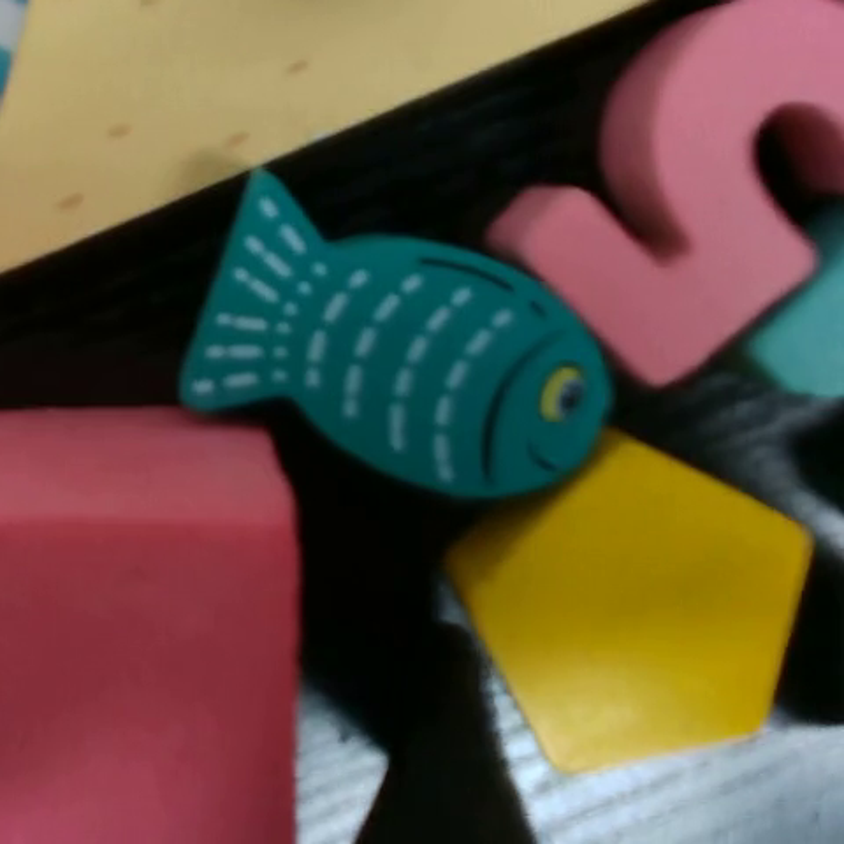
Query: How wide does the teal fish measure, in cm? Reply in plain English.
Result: Best guess: 2.2 cm.
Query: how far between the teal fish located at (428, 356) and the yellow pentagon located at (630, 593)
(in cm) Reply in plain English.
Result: About 3.6 cm.
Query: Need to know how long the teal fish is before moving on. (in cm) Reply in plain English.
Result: Maybe 4.1 cm.
